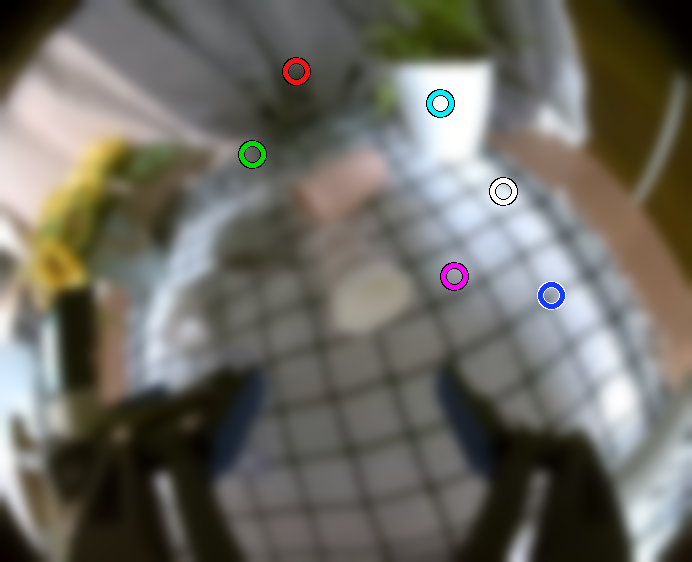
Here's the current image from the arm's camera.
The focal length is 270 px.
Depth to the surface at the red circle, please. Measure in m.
0.283 m
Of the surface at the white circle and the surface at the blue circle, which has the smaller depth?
the surface at the blue circle
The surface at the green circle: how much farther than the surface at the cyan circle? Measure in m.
0.172 m
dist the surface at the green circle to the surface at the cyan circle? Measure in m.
0.329 m
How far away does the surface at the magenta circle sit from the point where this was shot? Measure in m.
0.251 m
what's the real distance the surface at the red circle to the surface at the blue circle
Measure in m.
0.441 m
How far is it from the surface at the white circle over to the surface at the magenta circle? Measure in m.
0.145 m
